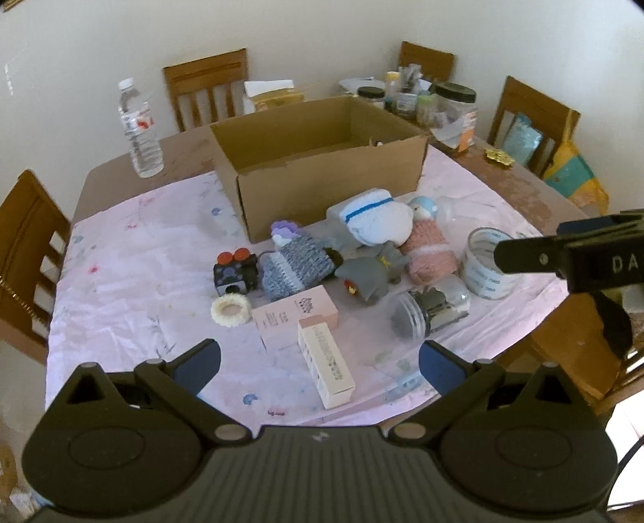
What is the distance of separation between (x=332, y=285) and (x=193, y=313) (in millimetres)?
160

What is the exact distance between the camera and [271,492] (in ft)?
0.134

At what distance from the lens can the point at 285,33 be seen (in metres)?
1.118

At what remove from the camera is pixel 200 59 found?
102.4 centimetres

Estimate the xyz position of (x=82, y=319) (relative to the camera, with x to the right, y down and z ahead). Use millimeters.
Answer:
(-312, 72, 300)

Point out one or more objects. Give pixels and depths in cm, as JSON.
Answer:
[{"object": "pink carton", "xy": [295, 320], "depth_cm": 29.5}, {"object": "cream carton", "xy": [326, 369], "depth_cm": 24.3}]

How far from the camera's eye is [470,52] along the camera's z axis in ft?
3.363

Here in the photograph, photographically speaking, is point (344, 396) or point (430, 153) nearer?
point (344, 396)

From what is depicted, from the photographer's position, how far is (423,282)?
32.3 centimetres

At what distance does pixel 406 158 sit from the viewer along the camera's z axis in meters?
0.408

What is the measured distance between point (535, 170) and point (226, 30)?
1.389 meters

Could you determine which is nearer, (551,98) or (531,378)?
(531,378)

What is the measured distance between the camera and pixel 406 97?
667 mm

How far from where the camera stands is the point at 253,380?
10.45 inches

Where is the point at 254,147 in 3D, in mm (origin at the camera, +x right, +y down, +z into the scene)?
(-119, -203, 506)

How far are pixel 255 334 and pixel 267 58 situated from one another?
4.460 ft

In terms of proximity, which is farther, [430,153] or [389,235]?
[430,153]

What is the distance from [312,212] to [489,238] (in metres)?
0.234
